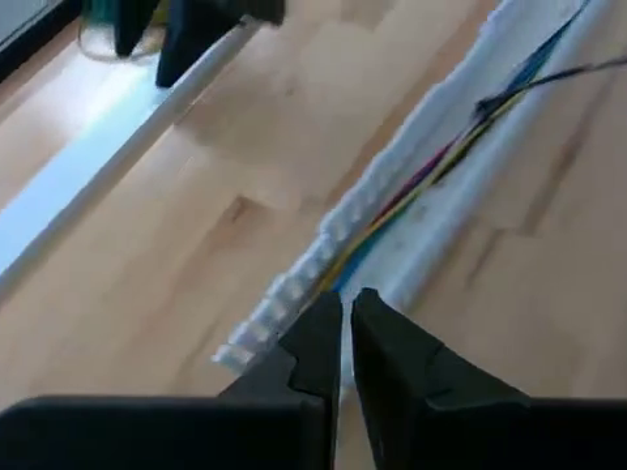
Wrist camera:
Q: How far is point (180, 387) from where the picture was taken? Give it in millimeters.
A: 234 mm
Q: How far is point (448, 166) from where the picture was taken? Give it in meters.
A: 0.27 m
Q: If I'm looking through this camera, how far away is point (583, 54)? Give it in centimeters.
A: 29 cm
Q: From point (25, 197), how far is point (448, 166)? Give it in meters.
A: 0.32 m
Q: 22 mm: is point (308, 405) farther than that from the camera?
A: yep
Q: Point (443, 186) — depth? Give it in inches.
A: 10 in
